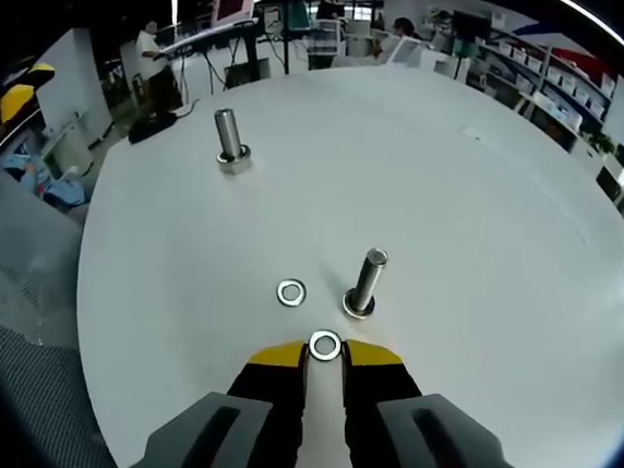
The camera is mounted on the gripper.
(1) Between the white round table at pixel (476, 222) and the surface at (421, 333), what's the distance? No need to be exact.
Solution: 127 mm.
(2) Could you estimate how far the white round table at pixel (476, 222) is from the camera? No need to be exact.
Solution: 178 mm.
(3) How far do you reckon the surface at (211, 297) is from the surface at (442, 247)? No need to be exact.
Solution: 177 mm.
